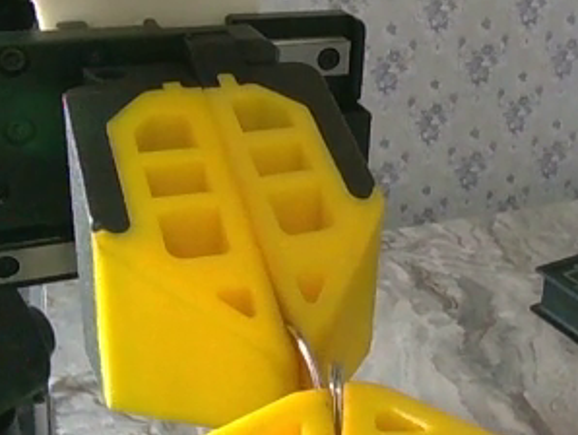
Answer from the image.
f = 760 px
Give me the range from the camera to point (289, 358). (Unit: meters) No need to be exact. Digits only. 0.11
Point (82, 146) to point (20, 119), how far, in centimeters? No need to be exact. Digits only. 3
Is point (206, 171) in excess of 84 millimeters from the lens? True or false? True.
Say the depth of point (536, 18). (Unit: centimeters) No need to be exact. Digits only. 83
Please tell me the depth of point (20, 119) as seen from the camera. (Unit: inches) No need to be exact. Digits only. 6
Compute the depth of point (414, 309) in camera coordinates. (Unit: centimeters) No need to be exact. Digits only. 68
